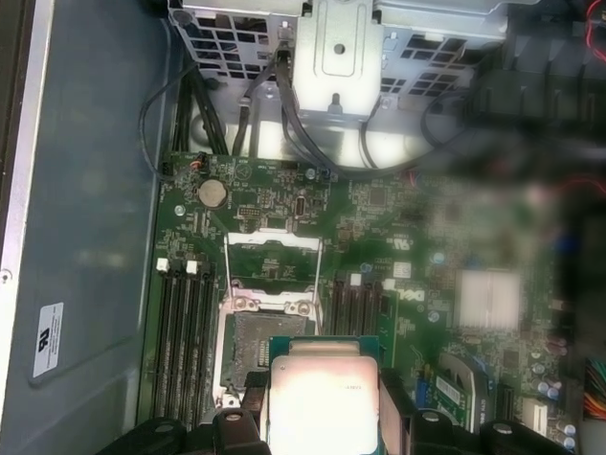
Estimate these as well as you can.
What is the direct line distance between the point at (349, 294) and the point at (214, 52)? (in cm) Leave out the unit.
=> 19.3
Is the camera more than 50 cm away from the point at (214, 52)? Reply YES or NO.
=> NO
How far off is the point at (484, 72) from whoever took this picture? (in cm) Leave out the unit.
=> 23.5
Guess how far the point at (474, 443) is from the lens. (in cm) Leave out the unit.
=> 10.3
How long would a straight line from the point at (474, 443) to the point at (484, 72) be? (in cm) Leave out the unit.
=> 21.4
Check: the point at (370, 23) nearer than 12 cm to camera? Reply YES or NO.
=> NO
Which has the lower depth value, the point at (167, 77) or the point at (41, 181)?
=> point at (41, 181)
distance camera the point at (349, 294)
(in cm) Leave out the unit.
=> 27.6
